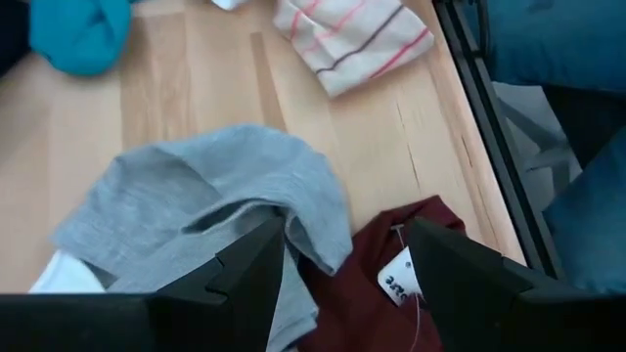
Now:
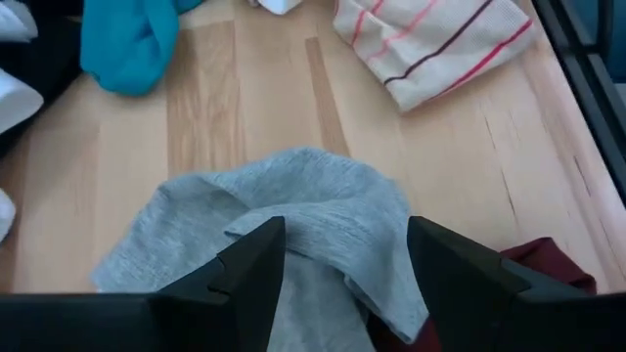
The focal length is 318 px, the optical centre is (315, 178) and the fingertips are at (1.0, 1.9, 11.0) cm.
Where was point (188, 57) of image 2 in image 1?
[141, 44]
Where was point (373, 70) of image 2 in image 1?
[307, 62]
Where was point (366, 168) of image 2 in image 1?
[300, 142]
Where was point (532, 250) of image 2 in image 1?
[425, 204]
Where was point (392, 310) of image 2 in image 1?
[320, 248]
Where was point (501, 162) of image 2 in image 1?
[408, 140]
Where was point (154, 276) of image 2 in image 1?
[111, 236]
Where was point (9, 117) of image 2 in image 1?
out of view
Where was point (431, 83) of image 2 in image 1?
[354, 75]
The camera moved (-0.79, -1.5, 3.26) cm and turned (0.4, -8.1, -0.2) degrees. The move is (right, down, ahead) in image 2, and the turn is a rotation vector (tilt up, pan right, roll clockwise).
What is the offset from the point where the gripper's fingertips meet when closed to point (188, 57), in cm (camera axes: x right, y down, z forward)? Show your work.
In image 1: (141, 44)
Lens distortion: small
Corrected for the turn = (141, 44) rotated by (-0.4, 8.1, 0.2) degrees = (196, 54)
Disparity in x = 196 - 188 = 8 px, too small to triangulate
Depth ≈ 20.0 cm
Right of the camera = (x - centre x) × depth / focal length = (188 - 315) × 20.0 / 318 = -8.0 cm
Down from the camera = (y - centre y) × depth / focal length = (57 - 178) × 20.0 / 318 = -7.6 cm
From the fingertips = (right, down, depth) - fingertips = (-8.0, -7.6, 20.0) - (1.0, 1.9, 11.0) = (-9.0, -9.5, 9.0) cm
If I closed now, would that point be between the fingertips? no
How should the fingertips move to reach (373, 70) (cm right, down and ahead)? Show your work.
In image 1: (307, 62)
Lens distortion: small
Corrected for the turn = (307, 62) rotated by (-0.4, 8.1, 0.2) degrees = (352, 64)
Disparity in x = 352 - 373 = -21 px
Pixels from centre = 352 - 315 = 37 px
Depth = (focal length × move right - pixels from centre × move ahead) / disparity = (318 × (-0.79) - 37 × 3.26) / (-21) = (-251.22 - 120.62) / (-21) = -371.84 / (-21) = 17.7 cm
Right of the camera = (x - centre x) × depth / focal length = (373 - 315) × 17.7 / 318 = 3.2 cm
Down from the camera = (y - centre y) × depth / focal length = (70 - 178) × 17.7 / 318 = -6.0 cm
From the fingertips = (right, down, depth) - fingertips = (3.2, -6.0, 17.7) - (1.0, 1.9, 11.0) = (2.2, -7.9, 6.7) cm
If I closed now, would that point be between the fingertips? no
